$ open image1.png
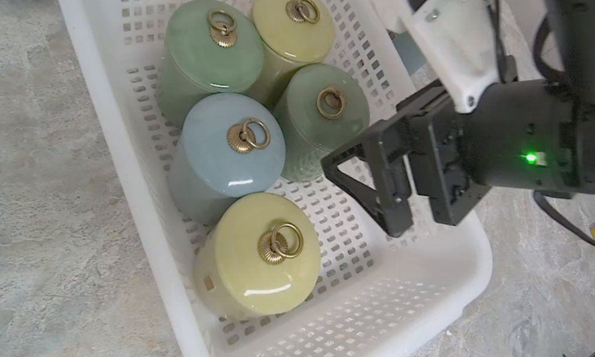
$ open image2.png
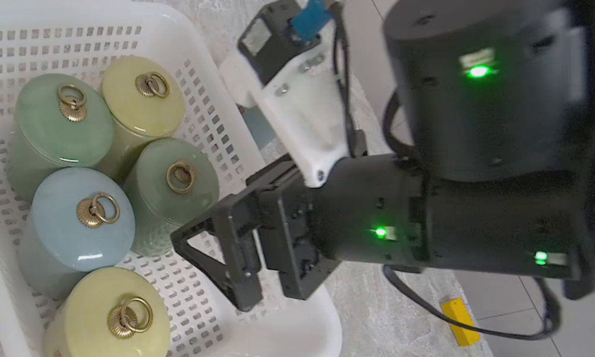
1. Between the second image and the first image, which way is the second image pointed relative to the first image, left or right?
right
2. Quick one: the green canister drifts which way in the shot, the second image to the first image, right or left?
right
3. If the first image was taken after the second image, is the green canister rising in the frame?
yes
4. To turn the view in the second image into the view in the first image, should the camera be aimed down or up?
down
